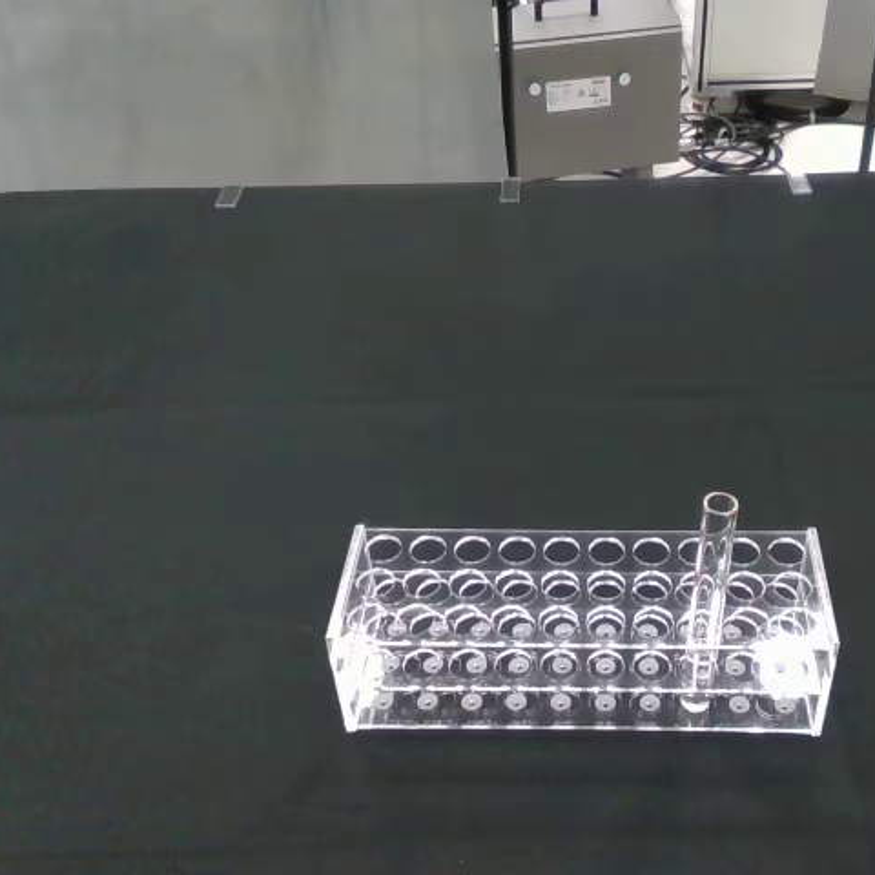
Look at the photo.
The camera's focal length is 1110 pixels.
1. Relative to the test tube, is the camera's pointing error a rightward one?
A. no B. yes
A.
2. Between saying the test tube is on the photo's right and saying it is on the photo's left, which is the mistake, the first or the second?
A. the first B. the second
B.
